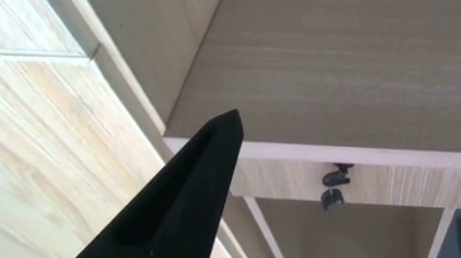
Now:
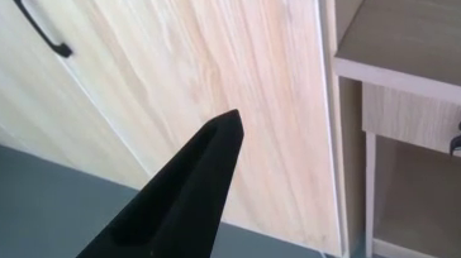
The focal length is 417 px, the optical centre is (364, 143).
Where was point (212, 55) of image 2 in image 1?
[20, 157]
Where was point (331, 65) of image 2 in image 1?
[164, 145]
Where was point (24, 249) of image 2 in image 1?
out of view
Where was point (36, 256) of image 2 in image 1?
out of view
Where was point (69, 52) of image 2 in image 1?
out of view
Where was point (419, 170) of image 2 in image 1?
hidden
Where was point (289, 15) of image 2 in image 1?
[87, 107]
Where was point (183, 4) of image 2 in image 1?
out of view
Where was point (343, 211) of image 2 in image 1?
out of view
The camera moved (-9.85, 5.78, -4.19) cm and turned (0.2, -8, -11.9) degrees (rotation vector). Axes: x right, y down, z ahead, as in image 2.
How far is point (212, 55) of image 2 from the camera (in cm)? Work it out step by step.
Same point in image 1: (20, 157)
Lens distortion: too large to triangulate
Depth: about 50.7 cm
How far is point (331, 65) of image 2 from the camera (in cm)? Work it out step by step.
Same point in image 1: (164, 145)
Lens distortion: small
Corrected for the turn = (164, 145) rotated by (-0.2, 8, 11.9) degrees = (235, 113)
Parallax in x = 235 - 331 = -96 px
Pixels from centre = 235 - 364 = -129 px
Depth = (focal length * move right - pixels from centre * move ahead) / parallax = (417 * (-9.85) - (-129) * (-4.19)) / (-96) = (-4107.45 - 540.51) / (-96) = -4647.96 / (-96) = 48.4 cm
